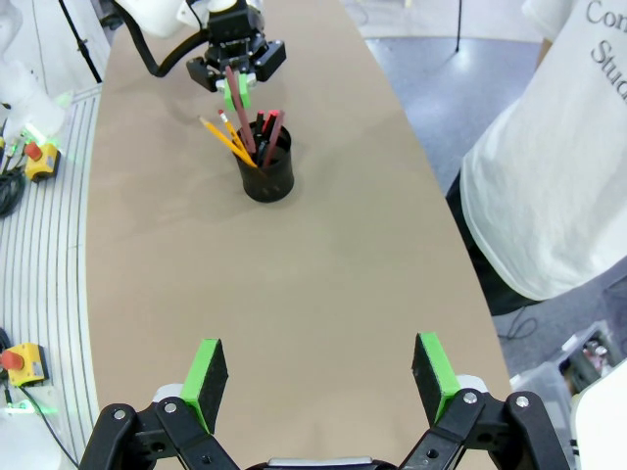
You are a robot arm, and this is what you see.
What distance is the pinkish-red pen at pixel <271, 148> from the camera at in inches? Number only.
18.7
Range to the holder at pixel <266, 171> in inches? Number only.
18.6
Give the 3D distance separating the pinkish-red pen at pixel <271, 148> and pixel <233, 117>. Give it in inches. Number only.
7.6
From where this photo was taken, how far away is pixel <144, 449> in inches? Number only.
3.3
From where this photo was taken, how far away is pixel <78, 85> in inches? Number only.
62.7
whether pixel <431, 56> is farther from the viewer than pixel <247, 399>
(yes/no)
yes
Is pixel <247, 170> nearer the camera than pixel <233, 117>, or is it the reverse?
pixel <247, 170>
